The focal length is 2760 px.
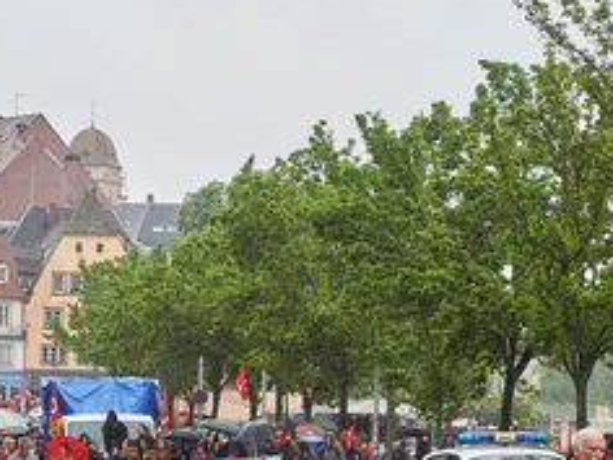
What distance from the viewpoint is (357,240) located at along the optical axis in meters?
64.4

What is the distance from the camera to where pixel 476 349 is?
193ft

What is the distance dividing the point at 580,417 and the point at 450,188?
36.3ft

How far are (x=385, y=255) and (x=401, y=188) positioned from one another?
12.4 feet

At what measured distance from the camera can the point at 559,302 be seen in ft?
179

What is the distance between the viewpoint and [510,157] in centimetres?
5678

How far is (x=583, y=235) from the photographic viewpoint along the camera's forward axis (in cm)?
5497

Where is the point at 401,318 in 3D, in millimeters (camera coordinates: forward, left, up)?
(60964, -2093, -1952)

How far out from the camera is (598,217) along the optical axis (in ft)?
181

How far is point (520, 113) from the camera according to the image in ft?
170

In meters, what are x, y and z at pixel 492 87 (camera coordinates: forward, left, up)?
(63.23, -4.24, 3.26)

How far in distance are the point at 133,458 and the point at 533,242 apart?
30.1 ft

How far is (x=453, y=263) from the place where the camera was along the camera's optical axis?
189ft

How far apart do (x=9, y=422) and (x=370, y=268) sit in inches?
593

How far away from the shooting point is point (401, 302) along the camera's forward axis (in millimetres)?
60565

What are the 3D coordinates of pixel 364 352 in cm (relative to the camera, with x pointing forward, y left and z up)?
(7161, -152, -317)
